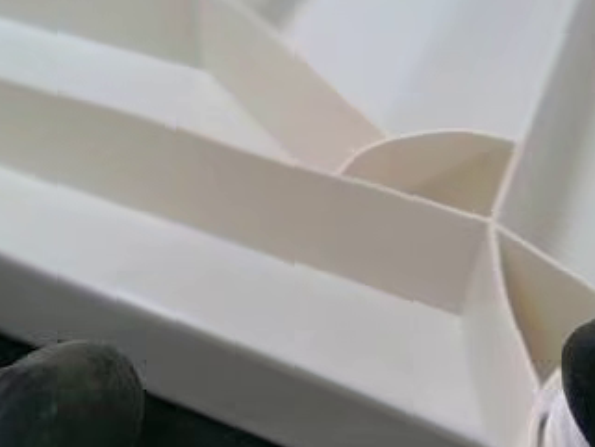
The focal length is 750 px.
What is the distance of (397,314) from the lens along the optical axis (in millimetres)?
139

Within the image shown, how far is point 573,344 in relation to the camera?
0.095m

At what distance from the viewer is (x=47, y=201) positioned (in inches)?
6.56

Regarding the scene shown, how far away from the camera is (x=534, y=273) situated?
0.130 m

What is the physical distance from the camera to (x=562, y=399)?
10.0cm

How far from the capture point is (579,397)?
0.094 meters

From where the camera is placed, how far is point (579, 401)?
0.094 m

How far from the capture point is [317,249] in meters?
0.146
